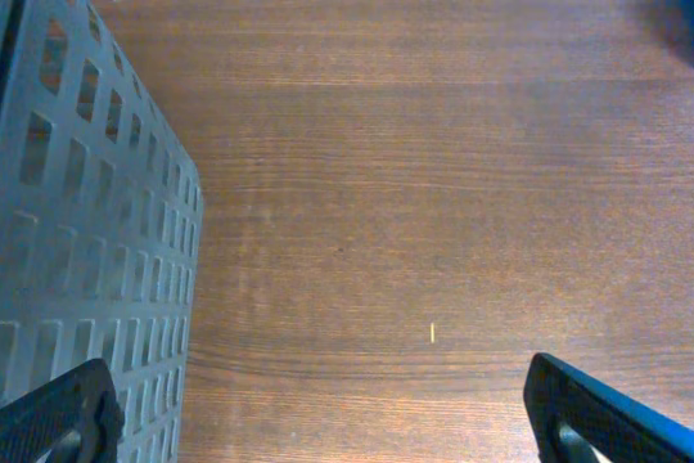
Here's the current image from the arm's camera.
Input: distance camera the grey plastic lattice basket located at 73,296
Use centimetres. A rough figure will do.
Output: 17
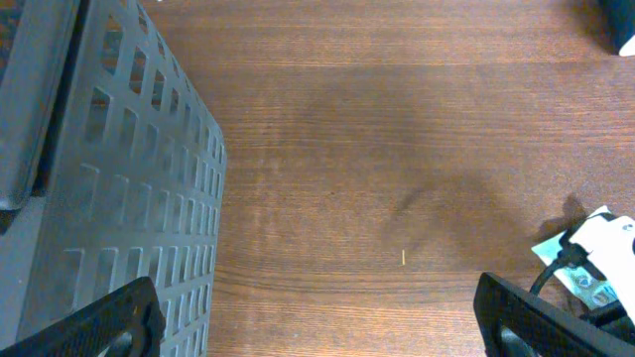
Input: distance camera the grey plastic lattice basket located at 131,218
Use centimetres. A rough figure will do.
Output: 17
